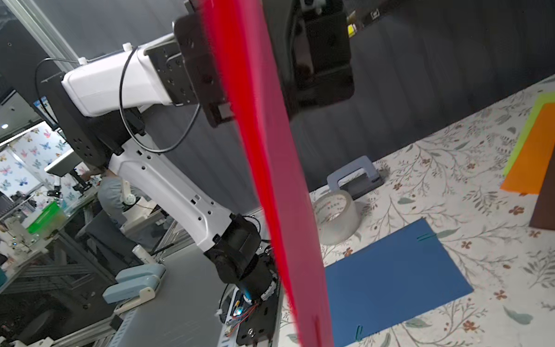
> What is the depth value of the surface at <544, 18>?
Roughly 59.6 cm
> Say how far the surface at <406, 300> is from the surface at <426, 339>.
Roughly 5.7 cm
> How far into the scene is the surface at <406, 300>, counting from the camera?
Roughly 39.6 cm
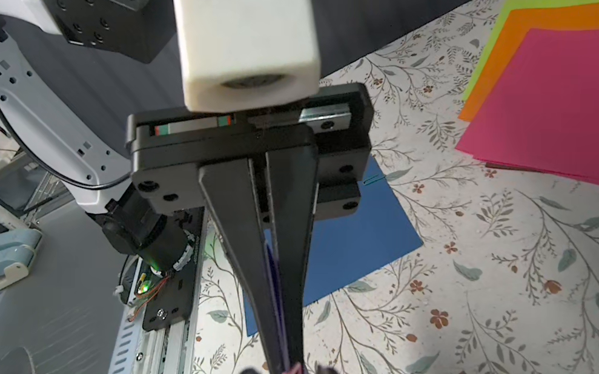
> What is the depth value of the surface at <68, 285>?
Roughly 68.8 cm
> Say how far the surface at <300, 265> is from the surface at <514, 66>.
Roughly 48.0 cm
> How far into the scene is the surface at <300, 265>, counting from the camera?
Roughly 14.7 cm
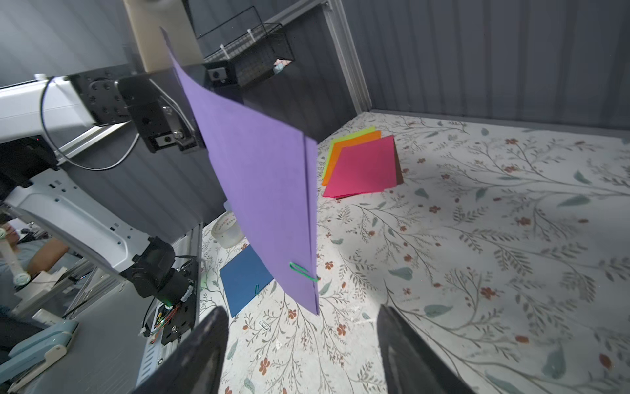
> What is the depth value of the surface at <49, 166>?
Roughly 35.8 cm
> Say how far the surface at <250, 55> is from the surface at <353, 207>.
Roughly 52.4 cm
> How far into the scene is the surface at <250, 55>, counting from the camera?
Roughly 66.1 cm
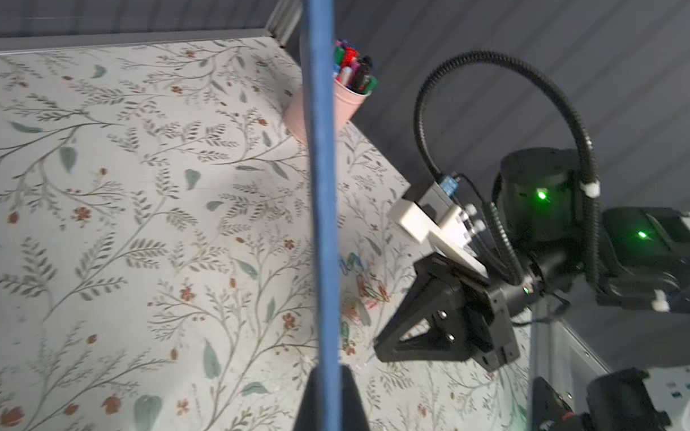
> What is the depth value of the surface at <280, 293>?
Roughly 41.6 cm
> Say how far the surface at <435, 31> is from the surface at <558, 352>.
Roughly 56.9 cm
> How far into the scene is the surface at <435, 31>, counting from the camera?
Roughly 67.2 cm
